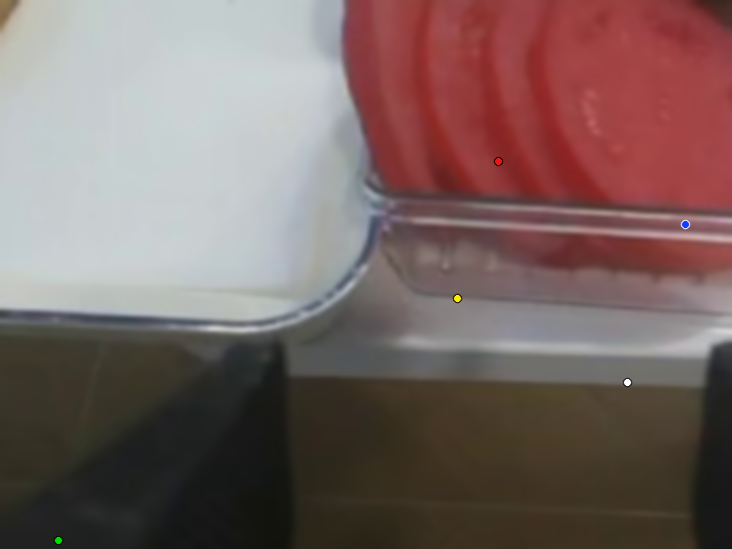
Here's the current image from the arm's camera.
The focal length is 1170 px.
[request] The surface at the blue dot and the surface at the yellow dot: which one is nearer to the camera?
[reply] The closer one is the surface at the blue dot.
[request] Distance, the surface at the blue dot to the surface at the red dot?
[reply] I get 0.045 meters.
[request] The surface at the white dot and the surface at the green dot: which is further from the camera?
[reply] The surface at the white dot is further.
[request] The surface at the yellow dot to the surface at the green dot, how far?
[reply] That's roughly 0.220 meters.
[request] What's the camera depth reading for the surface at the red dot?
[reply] The camera is 0.270 meters from the surface at the red dot.
